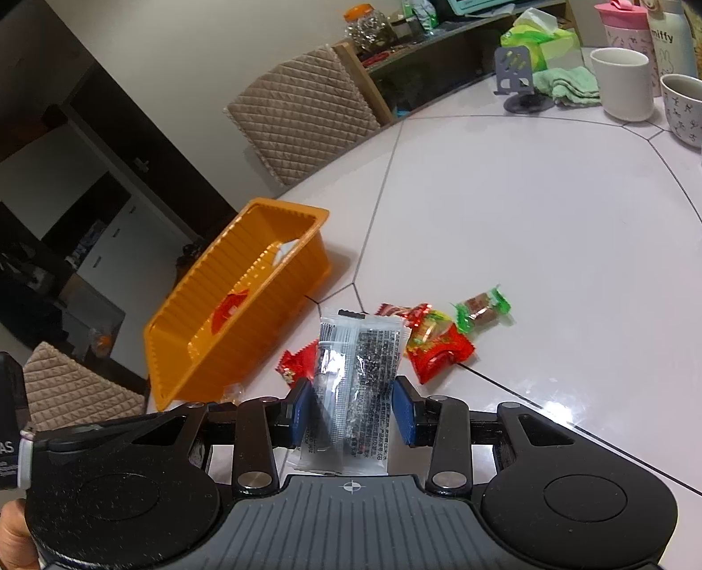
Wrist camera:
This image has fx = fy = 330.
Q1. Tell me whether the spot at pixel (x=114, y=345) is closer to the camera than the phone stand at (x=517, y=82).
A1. Nope

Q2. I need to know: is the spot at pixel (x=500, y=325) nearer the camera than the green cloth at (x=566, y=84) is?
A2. Yep

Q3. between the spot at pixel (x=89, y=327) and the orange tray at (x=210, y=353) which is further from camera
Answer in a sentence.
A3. Between the orange tray at (x=210, y=353) and the spot at pixel (x=89, y=327), the one that lies farther from the camera is the spot at pixel (x=89, y=327).

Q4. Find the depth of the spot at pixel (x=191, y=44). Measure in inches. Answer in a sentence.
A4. Along the camera's viewing axis, the spot at pixel (x=191, y=44) is 37 inches out.

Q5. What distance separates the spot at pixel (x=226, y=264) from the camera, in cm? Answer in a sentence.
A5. The estimated depth of the spot at pixel (x=226, y=264) from the camera is 48 centimeters.

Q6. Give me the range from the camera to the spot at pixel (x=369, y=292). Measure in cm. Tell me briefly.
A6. The depth of the spot at pixel (x=369, y=292) is 33 centimeters.

